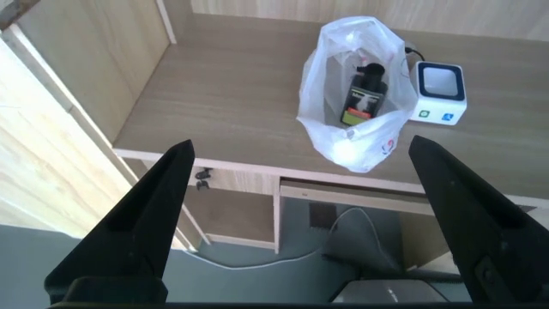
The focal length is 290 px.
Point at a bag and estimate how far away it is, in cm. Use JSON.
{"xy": [352, 150], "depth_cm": 43.6}
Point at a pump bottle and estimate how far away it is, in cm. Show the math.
Position in the image: (364, 90)
Edge pixels: (349, 90), (383, 101)
Span in pixels = √((383 - 349)² + (101 - 90)²) = 36 px
Real span ≈ 6.0 cm
Depth = focal length × real span / span in pixels = 290 × 6.0 / 36 = 48.3 cm
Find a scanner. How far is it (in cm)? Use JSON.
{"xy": [439, 90], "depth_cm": 55.1}
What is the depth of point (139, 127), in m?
0.56
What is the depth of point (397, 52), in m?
0.59
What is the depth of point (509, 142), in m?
0.56
